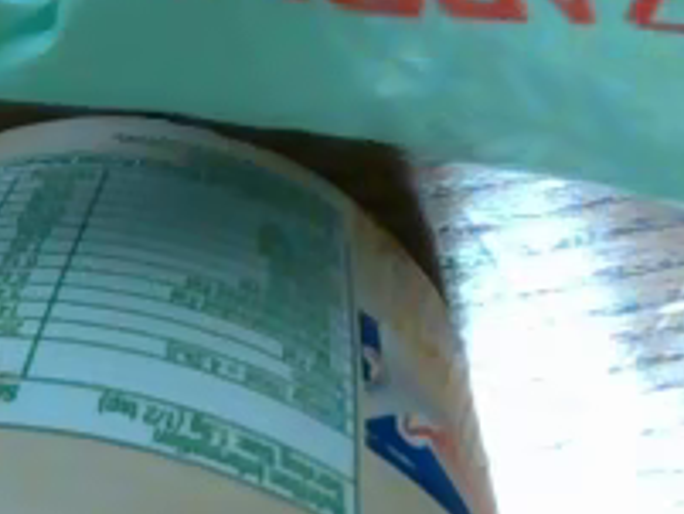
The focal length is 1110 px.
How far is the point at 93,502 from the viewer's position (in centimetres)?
5.8

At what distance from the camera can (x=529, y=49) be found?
64 millimetres

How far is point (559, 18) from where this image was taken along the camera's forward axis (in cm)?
6.4

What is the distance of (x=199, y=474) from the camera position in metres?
0.06

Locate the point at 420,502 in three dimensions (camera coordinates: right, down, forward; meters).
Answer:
(0.005, 0.016, 0.072)

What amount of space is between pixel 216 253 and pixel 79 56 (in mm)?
24

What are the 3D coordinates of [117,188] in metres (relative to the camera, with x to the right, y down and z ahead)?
(-0.017, -0.005, 0.084)

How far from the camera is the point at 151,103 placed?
2.52 inches

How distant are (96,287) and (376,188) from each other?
38 millimetres

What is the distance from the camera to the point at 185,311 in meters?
0.07

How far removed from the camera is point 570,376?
115 mm

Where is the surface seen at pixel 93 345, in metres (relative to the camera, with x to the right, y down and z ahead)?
(-0.016, 0.006, 0.069)

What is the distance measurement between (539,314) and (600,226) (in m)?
0.01

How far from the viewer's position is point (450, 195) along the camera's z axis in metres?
0.10

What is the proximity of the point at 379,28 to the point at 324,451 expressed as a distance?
0.03m

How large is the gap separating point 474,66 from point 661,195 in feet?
0.06

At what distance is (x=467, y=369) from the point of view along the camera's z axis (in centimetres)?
11.4

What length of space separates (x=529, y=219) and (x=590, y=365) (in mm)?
18
